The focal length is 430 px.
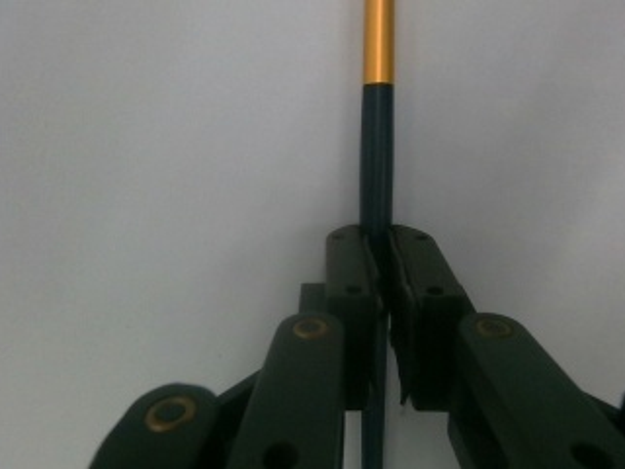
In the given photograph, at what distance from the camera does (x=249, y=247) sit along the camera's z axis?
0.111 metres

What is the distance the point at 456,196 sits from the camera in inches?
4.27

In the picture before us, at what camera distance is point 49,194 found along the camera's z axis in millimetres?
112

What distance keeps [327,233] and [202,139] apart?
0.130ft

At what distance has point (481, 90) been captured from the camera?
0.105 meters

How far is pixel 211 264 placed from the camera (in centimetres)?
11.2

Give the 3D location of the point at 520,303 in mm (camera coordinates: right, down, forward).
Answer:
(56, 19, 111)

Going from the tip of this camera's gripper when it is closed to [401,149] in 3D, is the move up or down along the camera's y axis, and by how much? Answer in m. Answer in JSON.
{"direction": "up", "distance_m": 0.029}

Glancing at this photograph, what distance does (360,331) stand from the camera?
72 mm

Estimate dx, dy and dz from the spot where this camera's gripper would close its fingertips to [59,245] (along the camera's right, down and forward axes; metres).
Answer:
(-0.081, -0.005, 0.000)

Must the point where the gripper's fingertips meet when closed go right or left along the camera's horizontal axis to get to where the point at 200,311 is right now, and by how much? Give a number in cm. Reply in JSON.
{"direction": "left", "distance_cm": 4.5}

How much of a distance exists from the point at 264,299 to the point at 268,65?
2.36 inches

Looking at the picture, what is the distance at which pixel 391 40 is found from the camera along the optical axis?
0.324ft

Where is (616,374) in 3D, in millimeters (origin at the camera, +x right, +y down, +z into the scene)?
(84, 39, 112)

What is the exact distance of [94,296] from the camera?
0.114 meters

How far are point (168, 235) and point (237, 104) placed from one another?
38 millimetres

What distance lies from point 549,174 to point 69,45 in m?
0.126

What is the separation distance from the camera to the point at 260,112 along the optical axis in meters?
0.108

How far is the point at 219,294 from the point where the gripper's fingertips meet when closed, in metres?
0.041

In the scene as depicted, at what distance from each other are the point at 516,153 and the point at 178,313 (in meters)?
0.098

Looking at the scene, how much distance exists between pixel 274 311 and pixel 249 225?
0.024 meters

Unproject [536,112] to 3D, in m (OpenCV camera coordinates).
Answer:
(0.058, -0.031, 0.106)
